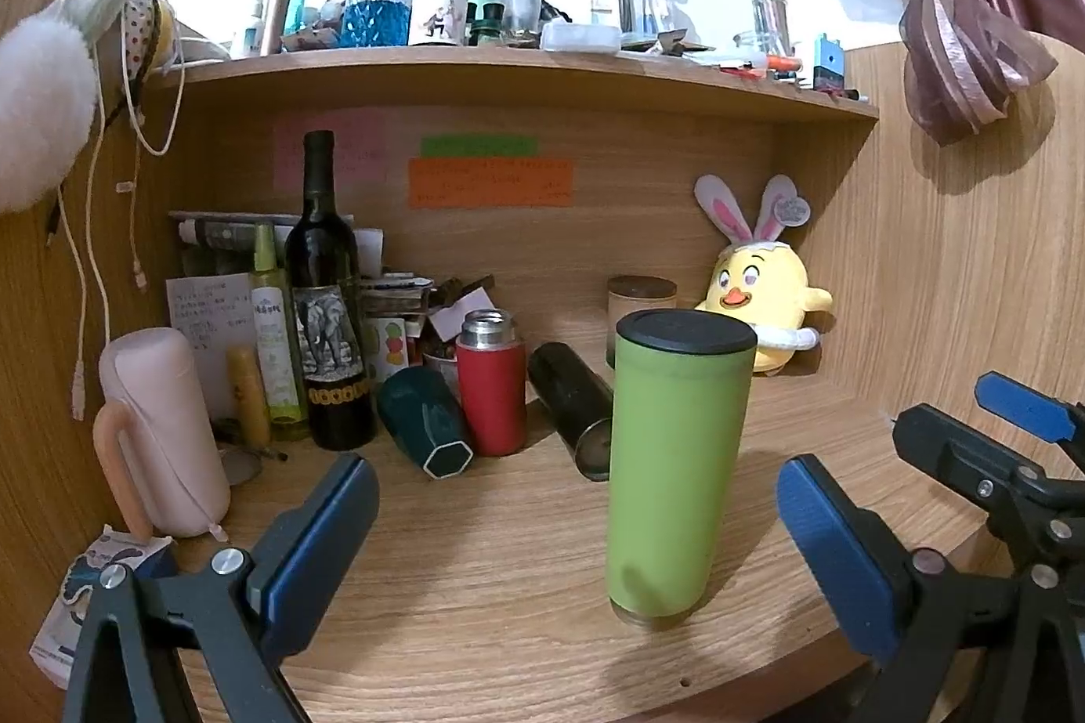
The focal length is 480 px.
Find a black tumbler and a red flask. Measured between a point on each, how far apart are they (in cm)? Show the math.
Black tumbler: pixel (572, 394), depth ≈ 43.8 cm
Red flask: pixel (490, 348), depth ≈ 39.7 cm
Difference in the image plane ≈ 8.1 cm
Depth difference = 43.8 − 39.7 = 4.1 cm
Total distance = √(difference in the image plane² + depth difference²) = √(8.1² + 4.1²) = 9.1 cm
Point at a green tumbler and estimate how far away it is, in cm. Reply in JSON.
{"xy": [685, 365], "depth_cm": 19.0}
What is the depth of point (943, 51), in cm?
27.2
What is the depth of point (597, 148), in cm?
59.9
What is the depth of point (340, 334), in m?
0.385
